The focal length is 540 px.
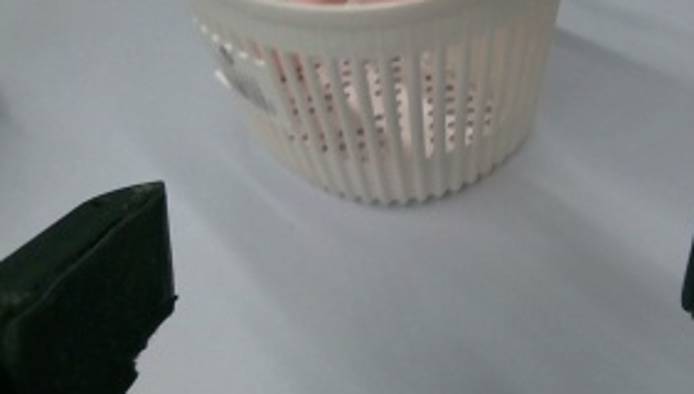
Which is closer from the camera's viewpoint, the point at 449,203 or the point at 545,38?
the point at 545,38

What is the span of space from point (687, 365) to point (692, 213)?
61mm

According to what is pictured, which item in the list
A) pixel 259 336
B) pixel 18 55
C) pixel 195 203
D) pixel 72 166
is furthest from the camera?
pixel 18 55

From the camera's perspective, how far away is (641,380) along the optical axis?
0.554 ft

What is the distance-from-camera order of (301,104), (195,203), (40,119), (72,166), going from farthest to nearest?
(40,119) > (72,166) > (195,203) > (301,104)

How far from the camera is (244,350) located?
0.198 metres

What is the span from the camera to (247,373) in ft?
0.633

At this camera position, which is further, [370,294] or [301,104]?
[370,294]

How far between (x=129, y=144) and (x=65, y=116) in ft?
0.166

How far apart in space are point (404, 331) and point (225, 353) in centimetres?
6.5

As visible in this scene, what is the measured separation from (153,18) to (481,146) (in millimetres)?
240

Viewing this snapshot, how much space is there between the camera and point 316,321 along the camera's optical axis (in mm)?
199

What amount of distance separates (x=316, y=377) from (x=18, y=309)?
14.1 cm

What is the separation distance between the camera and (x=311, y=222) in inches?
8.85

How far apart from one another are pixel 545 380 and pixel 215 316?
0.120 m

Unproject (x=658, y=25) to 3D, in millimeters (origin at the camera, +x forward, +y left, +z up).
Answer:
(260, -160, 87)

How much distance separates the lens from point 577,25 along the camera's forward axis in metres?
0.270

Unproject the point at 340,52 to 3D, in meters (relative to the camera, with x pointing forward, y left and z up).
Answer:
(0.151, 0.002, 0.041)

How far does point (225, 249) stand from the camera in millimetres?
225

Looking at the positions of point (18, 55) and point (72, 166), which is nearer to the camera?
point (72, 166)

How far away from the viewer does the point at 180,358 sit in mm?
200

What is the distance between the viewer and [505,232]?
0.207m

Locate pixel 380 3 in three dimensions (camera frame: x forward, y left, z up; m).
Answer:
(0.140, -0.009, 0.052)
